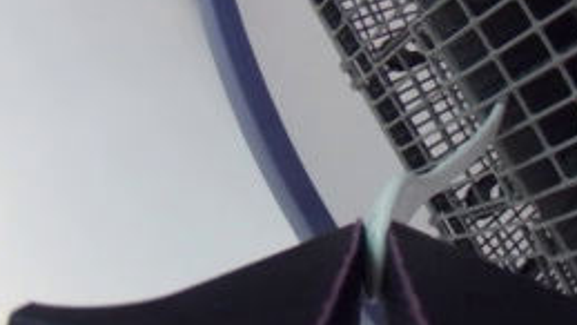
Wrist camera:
Distance of pixel (210, 72) relative to the point at (569, 74)? 622 mm.
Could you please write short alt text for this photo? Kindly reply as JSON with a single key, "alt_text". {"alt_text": "Dark gripper fingers holding a pale, curved object near a grey wire grid, with a blue rim beside a white surface."}
Does the camera see pixel (210, 72) at a greater distance than pixel (23, 136)? (Y/N) Y.
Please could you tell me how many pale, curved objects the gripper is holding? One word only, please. One
how far away is the point at (569, 74) from the camera in this shot 158 mm.
camera to pixel (201, 163) distance pls 684 mm.
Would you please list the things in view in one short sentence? In view are dark gripper fingers, a pale curved object, a grey wire grid, a curved blue edge and a white surface.
